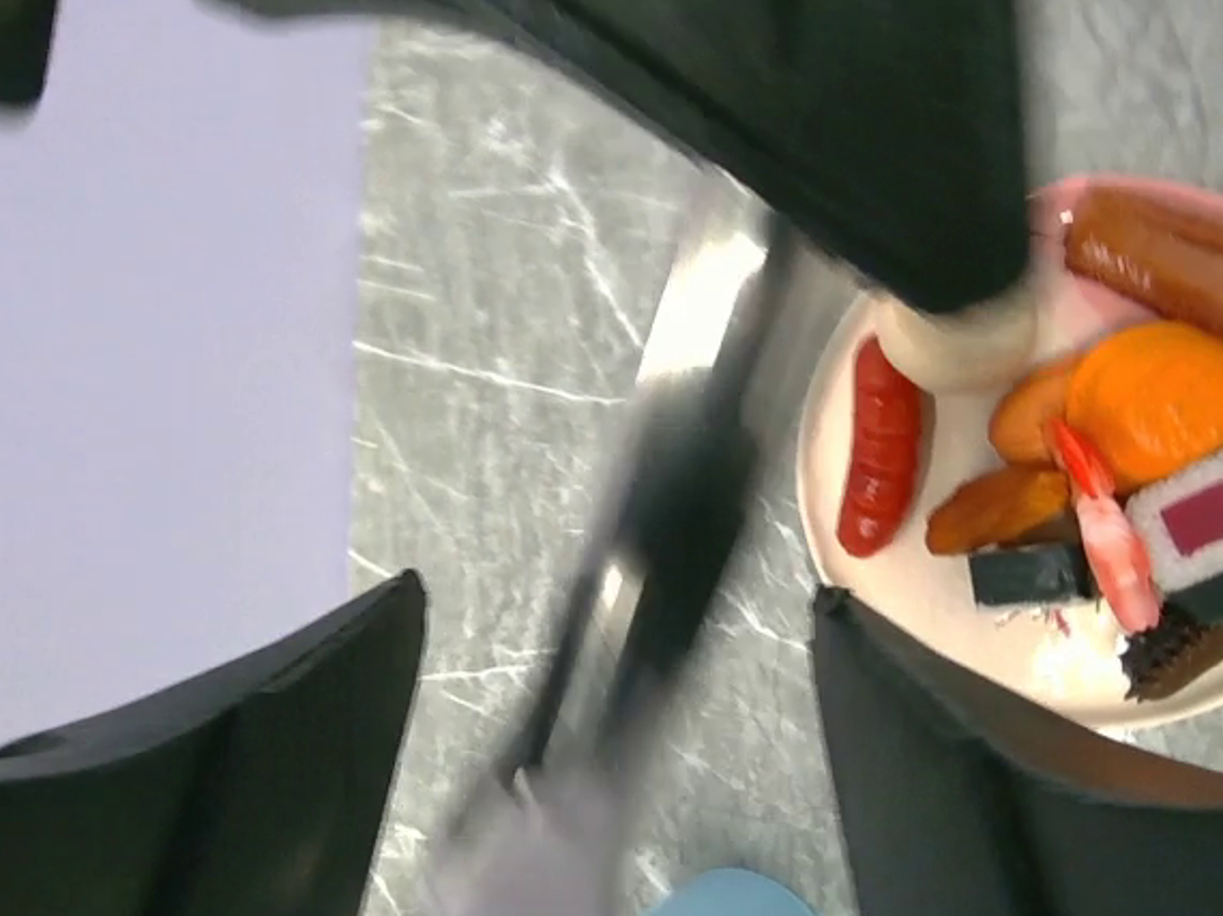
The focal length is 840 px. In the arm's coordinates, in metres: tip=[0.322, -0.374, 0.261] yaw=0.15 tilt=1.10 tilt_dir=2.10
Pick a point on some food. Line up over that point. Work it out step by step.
Food: at (1146, 400)
Going straight down, the gripper lands at: (992, 591)
Error right in the picture: about 0.063 m
Error up in the picture: about 0.063 m
Picture right, in the arm's axes = (cos(yaw), sin(yaw)) = (cos(0.15), sin(0.15)) = (0.989, 0.149)
Picture up, in the arm's axes = (-sin(yaw), cos(yaw)) = (-0.149, 0.989)
Move = error right * picture right + error up * picture up = 0.063 * (0.989, 0.149) + 0.063 * (-0.149, 0.989) = (0.053, 0.072) m
Target = tip + move = (0.322, -0.374) + (0.053, 0.072) = (0.375, -0.302) m
Length of the move = sqrt(0.053^2 + 0.072^2) = 0.089 m
Lined up before the move (within 0.02 m)? 0.089 >= 0.02, so no
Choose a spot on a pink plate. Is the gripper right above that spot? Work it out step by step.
Pink plate: at (921, 601)
Going straight down, the gripper lands at: (992, 591)
Error right in the picture: about -0.026 m
Error up in the picture: about -0.005 m
Picture right, in the arm's axes = (cos(yaw), sin(yaw)) = (cos(0.15), sin(0.15)) = (0.989, 0.149)
Picture up, in the arm's axes = (-sin(yaw), cos(yaw)) = (-0.149, 0.989)
Move = error right * picture right + error up * picture up = -0.026 * (0.989, 0.149) + (-0.005) * (-0.149, 0.989) = (-0.025, -0.009) m
Target = tip + move = (0.322, -0.374) + (-0.025, -0.009) = (0.297, -0.383) m
Length of the move = sqrt((-0.025)^2 + (-0.009)^2) = 0.027 m
Lined up (within 0.02 m)? 0.027 >= 0.02, so no
